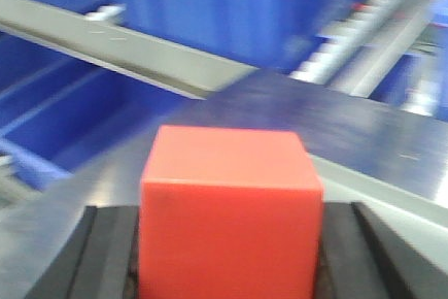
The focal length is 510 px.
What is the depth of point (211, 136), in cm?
11.8
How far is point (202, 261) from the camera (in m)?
0.102
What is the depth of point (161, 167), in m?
0.101
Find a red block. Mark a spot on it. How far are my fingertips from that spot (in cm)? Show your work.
Where the fingertips would meet: at (222, 227), depth ≈ 12.0 cm
Red block: at (230, 209), depth ≈ 9.7 cm
Ahead = object depth - fingertip depth = 9.7 - 12.0 = -2.3 cm
Right of the fingertips ≈ 0.2 cm
Down from the fingertips ≈ -0.9 cm
Straight-line distance = sqrt(ahead^2 + right^2 + down^2) = sqrt((-2.3)^2 + 0.2^2 + (-0.9)^2) = 2.5 cm
